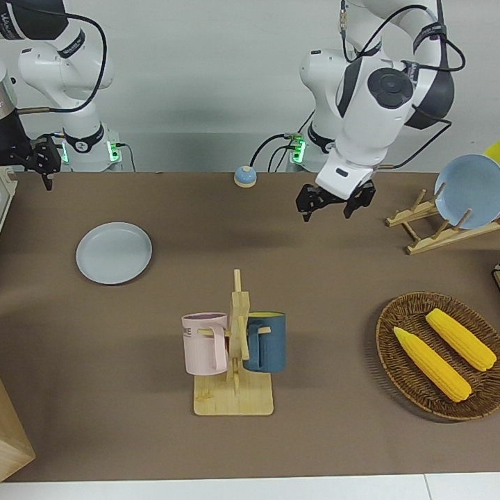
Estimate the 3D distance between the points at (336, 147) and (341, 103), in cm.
7.2
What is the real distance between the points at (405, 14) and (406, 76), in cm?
22.0
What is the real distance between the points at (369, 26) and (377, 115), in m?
0.559
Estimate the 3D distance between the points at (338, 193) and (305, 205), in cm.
12.9
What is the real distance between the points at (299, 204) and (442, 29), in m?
0.381
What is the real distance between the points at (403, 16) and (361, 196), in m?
0.334
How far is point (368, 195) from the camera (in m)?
0.851
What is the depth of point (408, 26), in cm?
77.2
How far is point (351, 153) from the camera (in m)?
0.706
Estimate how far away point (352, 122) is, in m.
0.667
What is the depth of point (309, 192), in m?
0.823
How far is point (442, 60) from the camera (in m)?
0.705
